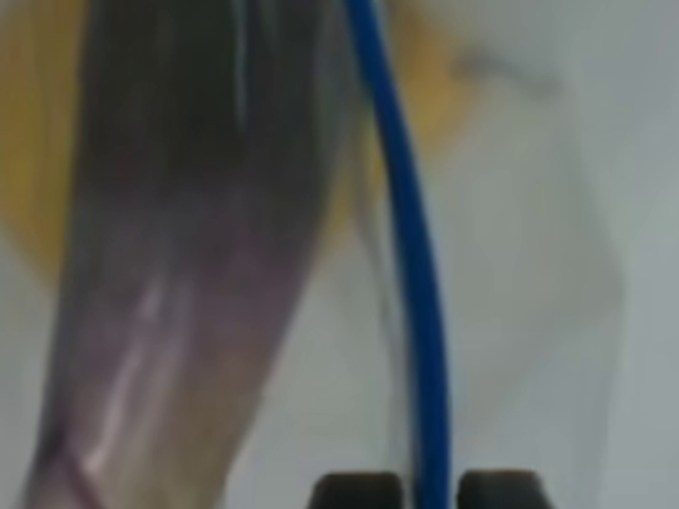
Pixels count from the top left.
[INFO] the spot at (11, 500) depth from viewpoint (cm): 35.4
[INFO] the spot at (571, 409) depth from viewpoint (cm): 38.9
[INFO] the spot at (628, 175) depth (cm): 38.4
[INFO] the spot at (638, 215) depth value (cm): 38.7
